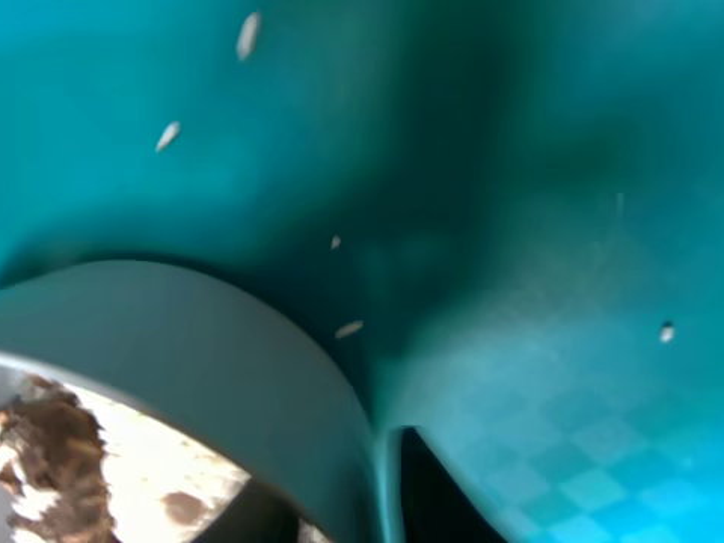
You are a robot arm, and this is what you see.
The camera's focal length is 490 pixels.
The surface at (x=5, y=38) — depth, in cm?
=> 8.9 centimeters.
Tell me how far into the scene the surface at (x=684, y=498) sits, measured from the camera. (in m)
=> 0.116 meters.
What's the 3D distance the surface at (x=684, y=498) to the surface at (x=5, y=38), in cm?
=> 17.5 centimeters.
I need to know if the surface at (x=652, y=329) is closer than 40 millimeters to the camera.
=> No.
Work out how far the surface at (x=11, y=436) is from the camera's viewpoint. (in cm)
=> 11.7 centimeters.
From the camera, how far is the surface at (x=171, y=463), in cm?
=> 11.8 centimeters.
